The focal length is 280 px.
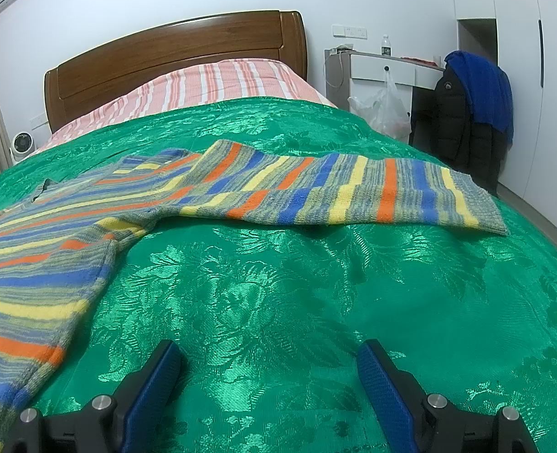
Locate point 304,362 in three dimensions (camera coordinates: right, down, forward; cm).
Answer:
(1.0, 5.1, 9.6)

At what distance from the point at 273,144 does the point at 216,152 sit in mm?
75

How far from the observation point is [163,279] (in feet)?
0.463

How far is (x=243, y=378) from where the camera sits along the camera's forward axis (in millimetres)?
92

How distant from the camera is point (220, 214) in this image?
188 mm

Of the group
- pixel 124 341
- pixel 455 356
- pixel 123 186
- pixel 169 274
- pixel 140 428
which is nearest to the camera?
pixel 140 428

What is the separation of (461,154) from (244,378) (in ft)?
5.993

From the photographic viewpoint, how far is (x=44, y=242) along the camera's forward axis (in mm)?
176

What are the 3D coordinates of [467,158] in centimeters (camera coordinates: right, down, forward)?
(116.2, -46.2, 141.8)

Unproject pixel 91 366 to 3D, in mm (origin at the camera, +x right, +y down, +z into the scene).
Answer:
(-82, 58, 91)

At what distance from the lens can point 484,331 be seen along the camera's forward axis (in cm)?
9.0

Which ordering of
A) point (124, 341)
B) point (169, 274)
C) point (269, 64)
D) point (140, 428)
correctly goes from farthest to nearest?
point (269, 64) → point (169, 274) → point (124, 341) → point (140, 428)

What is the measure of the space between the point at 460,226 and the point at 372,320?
0.298 ft

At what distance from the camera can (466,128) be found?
4.366 ft

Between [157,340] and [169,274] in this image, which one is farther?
[169,274]

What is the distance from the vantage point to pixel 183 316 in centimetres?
12.0

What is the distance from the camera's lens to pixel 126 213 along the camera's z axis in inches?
7.50

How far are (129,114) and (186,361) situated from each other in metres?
1.519

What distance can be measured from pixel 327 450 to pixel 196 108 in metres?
0.966

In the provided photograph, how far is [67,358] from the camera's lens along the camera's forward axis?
93 millimetres

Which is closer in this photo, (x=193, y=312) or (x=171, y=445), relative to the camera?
(x=171, y=445)

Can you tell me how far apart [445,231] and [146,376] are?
0.166m

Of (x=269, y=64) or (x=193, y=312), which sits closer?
(x=193, y=312)
